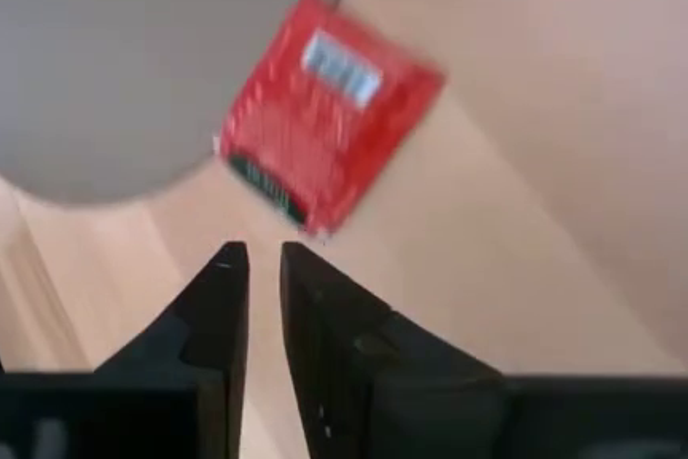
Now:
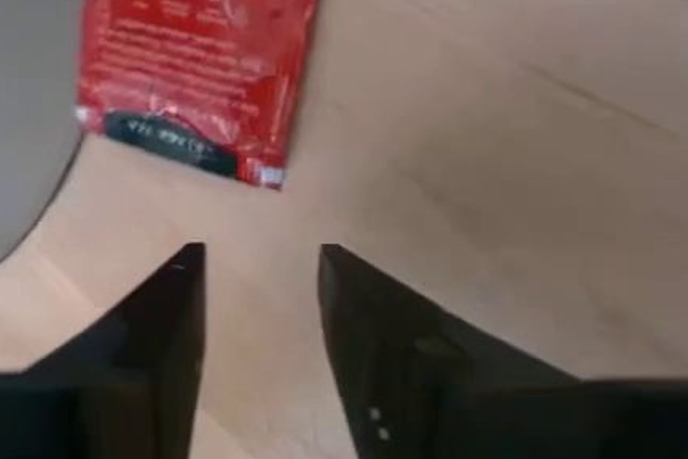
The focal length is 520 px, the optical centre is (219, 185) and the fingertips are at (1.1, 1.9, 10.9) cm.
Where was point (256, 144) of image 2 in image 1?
[322, 214]
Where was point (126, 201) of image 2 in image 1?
[224, 209]
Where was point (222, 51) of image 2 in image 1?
[324, 156]
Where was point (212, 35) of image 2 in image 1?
[323, 144]
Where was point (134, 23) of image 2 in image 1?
[277, 108]
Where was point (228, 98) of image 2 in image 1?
[317, 182]
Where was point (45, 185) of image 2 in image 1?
[169, 173]
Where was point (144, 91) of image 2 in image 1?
[266, 150]
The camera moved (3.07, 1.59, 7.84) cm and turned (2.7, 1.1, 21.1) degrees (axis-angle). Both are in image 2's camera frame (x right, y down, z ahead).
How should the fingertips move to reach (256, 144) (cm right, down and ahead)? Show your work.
Match in image 1: (322, 214)
Lens distortion: small
Corrected for the turn = (322, 214) rotated by (-2.7, -1.1, -21.1) degrees = (320, 201)
Parallax in x = 320 - 256 = 64 px
Pixels from centre = 320 - 219 = 101 px
Depth = (focal length * move right - pixels from centre * move ahead) / parallax = (520 * 3.07 - 101 * 7.84) / 64 = (1596.4 - 791.84) / 64 = 804.56 / 64 = 12.6 cm
Right of the camera = (x - centre x) * depth / focal length = (256 - 219) * 12.6 / 520 = 0.9 cm
Down from the camera = (y - centre y) * depth / focal length = (144 - 185) * 12.6 / 520 = -1.0 cm
From the fingertips = (right, down, depth) - fingertips = (0.9, -1.0, 12.6) - (1.1, 1.9, 10.9) = (-0.2, -2.9, 1.7) cm
Is that point where the fingertips would close? no
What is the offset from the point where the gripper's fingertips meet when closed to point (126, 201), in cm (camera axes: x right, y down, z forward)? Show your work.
Match in image 1: (224, 209)
Lens distortion: small
Corrected for the turn = (224, 209) rotated by (-2.7, -1.1, -21.1) degrees = (227, 231)
Parallax in x = 227 - 126 = 101 px
Pixels from centre = 227 - 219 = 8 px
Depth = (focal length * move right - pixels from centre * move ahead) / parallax = (520 * 3.07 - 8 * 7.84) / 101 = (1596.4 - 62.72) / 101 = 1533.68 / 101 = 15.2 cm
Right of the camera = (x - centre x) * depth / focal length = (126 - 219) * 15.2 / 520 = -2.7 cm
Down from the camera = (y - centre y) * depth / focal length = (201 - 185) * 15.2 / 520 = 0.5 cm
From the fingertips = (right, down, depth) - fingertips = (-2.7, 0.5, 15.2) - (1.1, 1.9, 10.9) = (-3.8, -1.4, 4.3) cm
Is that point where the fingertips would close? no
